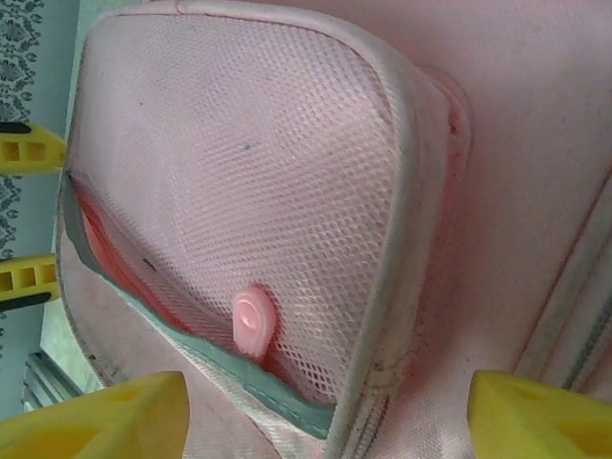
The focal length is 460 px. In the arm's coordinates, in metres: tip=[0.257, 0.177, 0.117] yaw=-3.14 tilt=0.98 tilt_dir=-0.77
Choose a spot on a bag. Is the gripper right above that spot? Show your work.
Bag: pixel (288, 231)
Going straight down, the gripper lands at: (357, 388)
Gap right in the image: about -0.019 m
Gap up in the image: about 0.036 m
Image right, in the arm's axes = (cos(yaw), sin(yaw)) = (cos(-3.14), sin(-3.14)) = (-1.000, -0.002)
Image up, in the arm's axes = (-sin(yaw), cos(yaw)) = (0.002, -1.000)
Move = gap right * image right + gap up * image up = -0.019 * (-1.000, -0.002) + 0.036 * (0.002, -1.000) = (0.019, -0.036) m
Goal = tip + move = (0.257, 0.177) + (0.019, -0.036) = (0.276, 0.141) m
Length of the move = sqrt(0.019^2 + (-0.036)^2) = 0.041 m
Lined up (within 0.02 m)? 0.041 >= 0.02, so no
